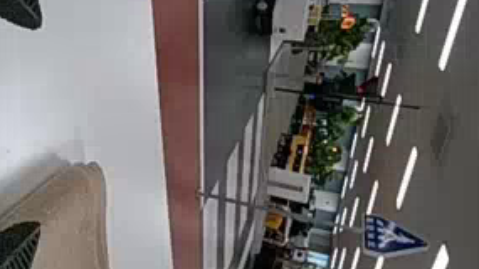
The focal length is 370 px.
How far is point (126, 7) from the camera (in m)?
0.426
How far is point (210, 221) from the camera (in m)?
4.345
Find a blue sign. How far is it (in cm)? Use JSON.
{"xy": [389, 241], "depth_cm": 291.0}
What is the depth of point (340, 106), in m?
12.157
